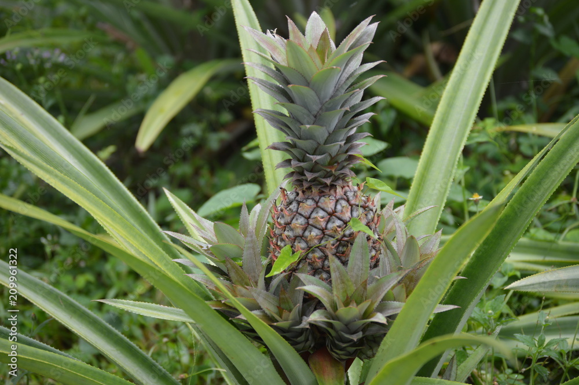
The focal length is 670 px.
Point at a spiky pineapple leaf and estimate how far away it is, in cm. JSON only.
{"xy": [150, 309], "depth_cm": 64.4}
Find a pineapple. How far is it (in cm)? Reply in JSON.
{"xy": [316, 212], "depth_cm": 62.4}
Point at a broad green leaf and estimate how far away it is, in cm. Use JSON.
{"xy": [432, 288], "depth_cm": 51.5}
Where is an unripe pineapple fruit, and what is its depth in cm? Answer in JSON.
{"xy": [319, 142], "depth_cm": 62.1}
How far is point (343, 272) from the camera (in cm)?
58.7
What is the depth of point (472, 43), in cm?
78.5
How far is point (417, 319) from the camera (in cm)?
53.5
